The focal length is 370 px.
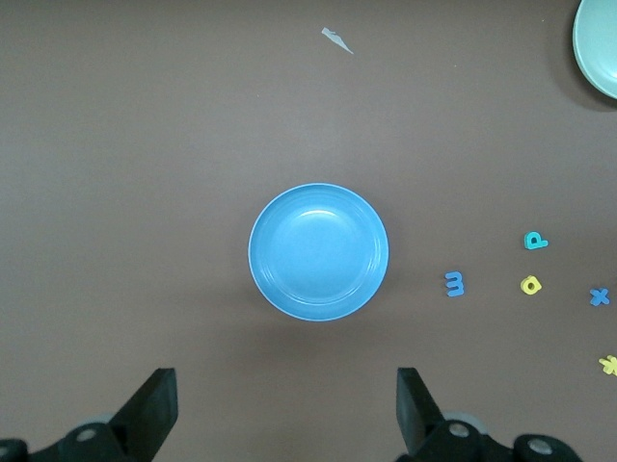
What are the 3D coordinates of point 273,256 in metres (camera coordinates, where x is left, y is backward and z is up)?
(0.056, -0.546, -0.031)

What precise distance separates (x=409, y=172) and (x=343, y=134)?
111 millimetres

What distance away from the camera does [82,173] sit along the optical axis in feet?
1.784

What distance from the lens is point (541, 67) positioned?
535 millimetres

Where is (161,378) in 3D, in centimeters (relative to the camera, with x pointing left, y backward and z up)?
(5.6, -13.8, -5.3)

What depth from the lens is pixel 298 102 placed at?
21.15 inches

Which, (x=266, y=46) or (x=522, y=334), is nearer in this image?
(x=266, y=46)

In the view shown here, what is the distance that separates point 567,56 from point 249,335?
2.034 ft

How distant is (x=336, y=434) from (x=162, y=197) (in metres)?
0.451

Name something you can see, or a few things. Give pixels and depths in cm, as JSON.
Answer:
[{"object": "blue plate", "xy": [319, 252], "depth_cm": 55.1}]

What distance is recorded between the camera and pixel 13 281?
0.557 meters

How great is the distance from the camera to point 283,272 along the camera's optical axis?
21.67 inches

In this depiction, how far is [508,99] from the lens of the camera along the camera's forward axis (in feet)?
1.767

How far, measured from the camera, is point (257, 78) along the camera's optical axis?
53.4cm

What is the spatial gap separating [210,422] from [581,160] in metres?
0.688

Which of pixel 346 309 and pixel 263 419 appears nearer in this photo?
pixel 346 309

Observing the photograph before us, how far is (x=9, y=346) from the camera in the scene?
1.858 feet
